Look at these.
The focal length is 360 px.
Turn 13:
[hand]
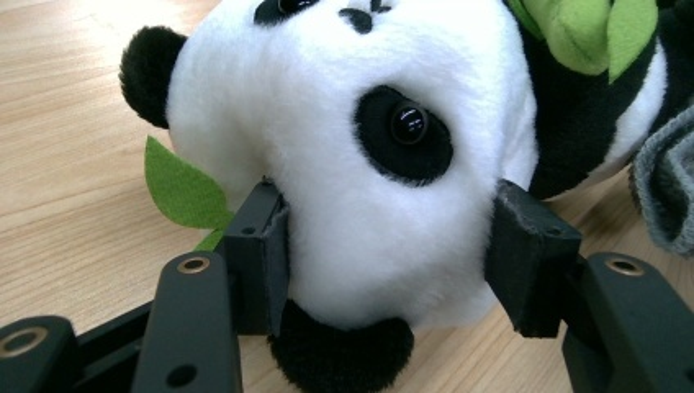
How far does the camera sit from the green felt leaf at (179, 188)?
13 centimeters.

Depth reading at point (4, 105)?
16 centimeters.

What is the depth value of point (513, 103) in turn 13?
10 centimeters.

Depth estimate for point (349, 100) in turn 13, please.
9 centimeters.

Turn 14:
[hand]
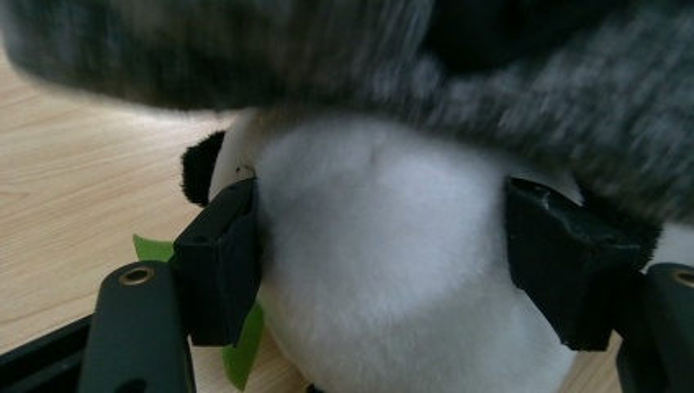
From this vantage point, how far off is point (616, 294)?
6 centimeters.

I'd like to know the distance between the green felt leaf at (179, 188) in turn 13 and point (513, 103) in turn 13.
11 centimeters.

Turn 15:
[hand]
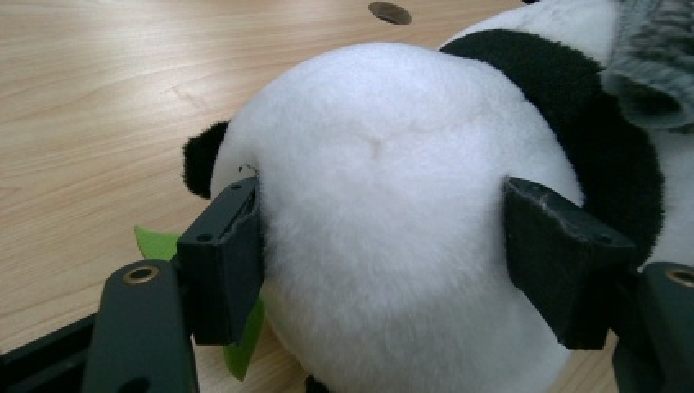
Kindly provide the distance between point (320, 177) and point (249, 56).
21 centimeters.

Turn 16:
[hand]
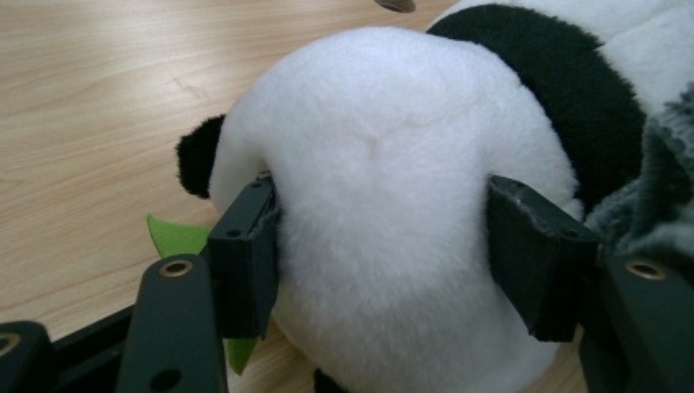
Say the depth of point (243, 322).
8 centimeters.

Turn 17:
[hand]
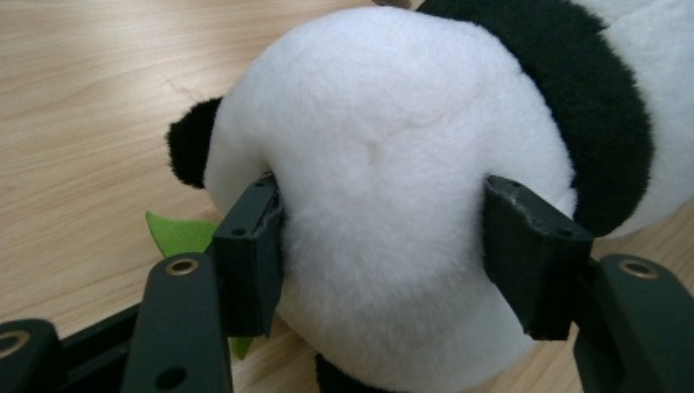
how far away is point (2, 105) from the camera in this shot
19 centimeters.

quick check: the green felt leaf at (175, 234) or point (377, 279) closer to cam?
Point (377, 279).

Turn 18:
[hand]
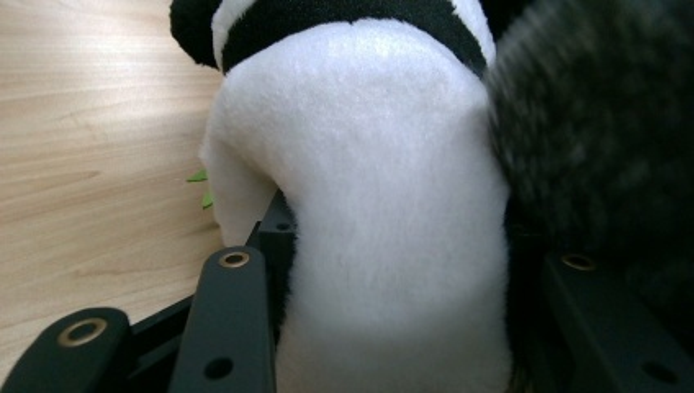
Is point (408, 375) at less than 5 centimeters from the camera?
No.

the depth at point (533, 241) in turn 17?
7 centimeters.

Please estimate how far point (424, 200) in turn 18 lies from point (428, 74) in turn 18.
3 centimeters.

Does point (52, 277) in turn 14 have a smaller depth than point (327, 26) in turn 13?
No.

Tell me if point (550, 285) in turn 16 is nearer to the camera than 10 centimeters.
Yes.

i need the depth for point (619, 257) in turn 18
7 centimeters.

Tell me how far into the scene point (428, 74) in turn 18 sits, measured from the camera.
8 centimeters.

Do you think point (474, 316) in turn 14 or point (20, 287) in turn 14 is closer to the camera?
Point (474, 316) in turn 14.

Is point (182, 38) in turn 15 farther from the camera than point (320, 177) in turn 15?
Yes.

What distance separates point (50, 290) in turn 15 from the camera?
14 centimeters.

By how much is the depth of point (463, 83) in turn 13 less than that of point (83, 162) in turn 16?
9 centimeters.

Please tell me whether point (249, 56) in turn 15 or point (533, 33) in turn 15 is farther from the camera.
Point (249, 56) in turn 15.

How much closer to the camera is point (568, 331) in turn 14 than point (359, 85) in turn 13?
2 centimeters.

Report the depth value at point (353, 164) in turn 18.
8 centimeters.

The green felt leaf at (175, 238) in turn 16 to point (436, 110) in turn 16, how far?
13 centimeters.

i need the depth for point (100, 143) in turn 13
16 centimeters.

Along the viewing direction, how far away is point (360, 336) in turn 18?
7 centimeters.

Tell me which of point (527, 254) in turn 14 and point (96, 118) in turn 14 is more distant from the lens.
Point (96, 118) in turn 14.

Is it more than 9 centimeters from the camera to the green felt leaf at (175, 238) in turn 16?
Yes.

